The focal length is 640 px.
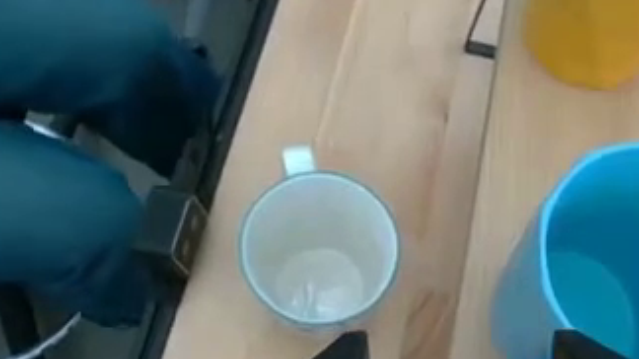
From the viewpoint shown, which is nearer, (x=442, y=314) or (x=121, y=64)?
(x=442, y=314)

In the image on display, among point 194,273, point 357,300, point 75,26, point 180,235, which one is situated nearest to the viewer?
point 357,300

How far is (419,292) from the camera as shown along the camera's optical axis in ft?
1.427

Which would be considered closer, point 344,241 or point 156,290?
point 344,241

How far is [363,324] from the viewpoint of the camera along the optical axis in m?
0.425

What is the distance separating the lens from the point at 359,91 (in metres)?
0.498

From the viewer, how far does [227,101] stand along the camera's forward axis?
49.2 cm

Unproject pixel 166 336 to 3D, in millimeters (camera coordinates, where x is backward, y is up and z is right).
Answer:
(-420, -102, -98)

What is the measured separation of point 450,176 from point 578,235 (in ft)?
0.665

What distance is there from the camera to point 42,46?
644 millimetres

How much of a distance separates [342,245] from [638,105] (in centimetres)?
17.8

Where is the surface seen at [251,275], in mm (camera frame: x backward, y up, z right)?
(-327, -49, -34)

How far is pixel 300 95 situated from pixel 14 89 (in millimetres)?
312

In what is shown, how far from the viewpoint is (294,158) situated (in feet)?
1.208

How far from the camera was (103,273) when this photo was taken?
25.36 inches

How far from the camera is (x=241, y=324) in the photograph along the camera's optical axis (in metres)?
0.424

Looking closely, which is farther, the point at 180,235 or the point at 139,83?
the point at 139,83

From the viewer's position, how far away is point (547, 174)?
1.025ft

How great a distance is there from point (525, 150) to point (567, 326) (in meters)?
0.149

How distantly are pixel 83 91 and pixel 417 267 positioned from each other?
0.411 m

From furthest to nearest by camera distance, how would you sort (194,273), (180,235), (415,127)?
(415,127)
(194,273)
(180,235)

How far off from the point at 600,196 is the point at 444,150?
0.244 metres

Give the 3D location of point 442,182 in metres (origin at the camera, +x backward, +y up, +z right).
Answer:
(-0.469, -0.002, 0.092)
